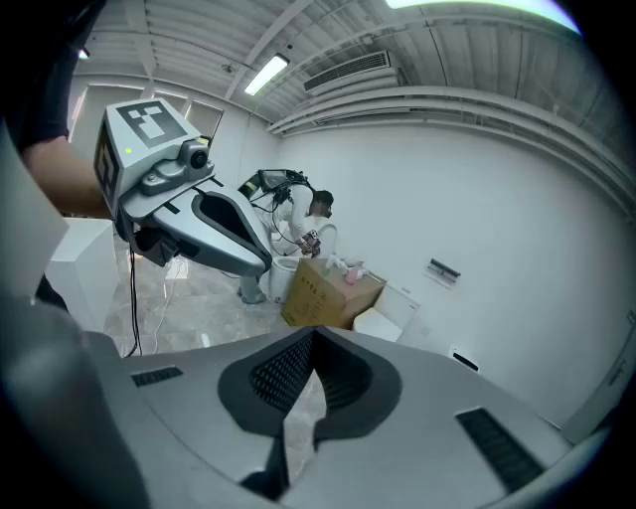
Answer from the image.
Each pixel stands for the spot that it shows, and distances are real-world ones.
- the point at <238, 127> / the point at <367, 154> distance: 2.99 m
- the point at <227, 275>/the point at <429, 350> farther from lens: the point at <227, 275>
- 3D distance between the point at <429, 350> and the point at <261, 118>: 5.12 m
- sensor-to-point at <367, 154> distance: 1.75 m
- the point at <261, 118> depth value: 2.78 m
